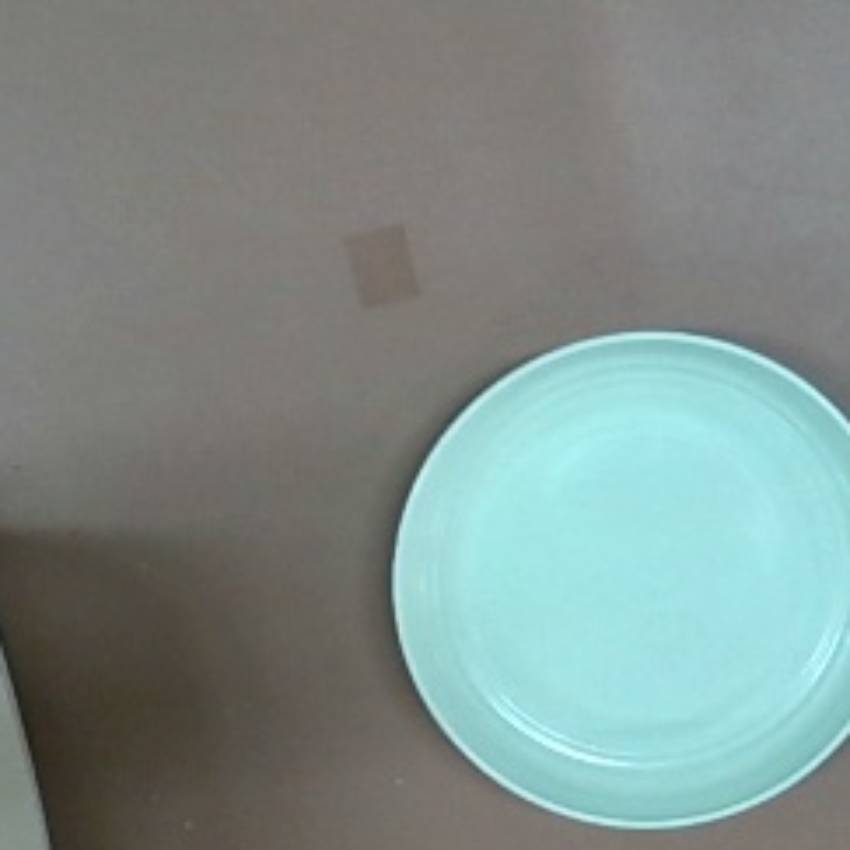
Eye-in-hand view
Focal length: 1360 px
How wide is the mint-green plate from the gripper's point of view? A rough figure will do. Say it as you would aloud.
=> Twenty centimetres
